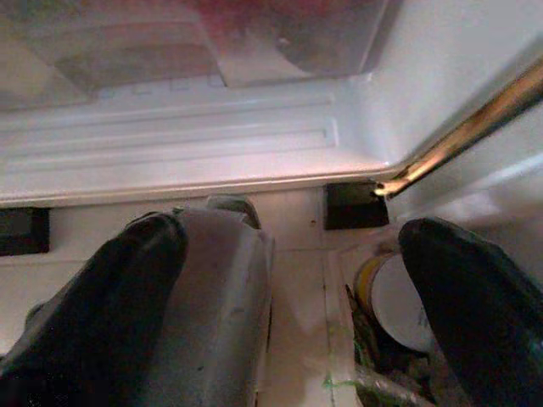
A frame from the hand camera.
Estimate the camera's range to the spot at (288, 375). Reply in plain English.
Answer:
48.6 centimetres.
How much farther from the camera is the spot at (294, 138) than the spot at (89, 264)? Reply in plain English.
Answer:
Something like 35.8 centimetres.
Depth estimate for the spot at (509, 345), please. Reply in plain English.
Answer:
Roughly 6.2 centimetres from the viewpoint.
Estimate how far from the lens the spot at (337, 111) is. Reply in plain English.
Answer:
Maybe 40.1 centimetres.
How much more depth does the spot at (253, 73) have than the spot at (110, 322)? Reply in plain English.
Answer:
It's 34.0 centimetres deeper.
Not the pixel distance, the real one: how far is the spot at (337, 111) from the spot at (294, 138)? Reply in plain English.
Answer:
It comes to 6.1 centimetres.
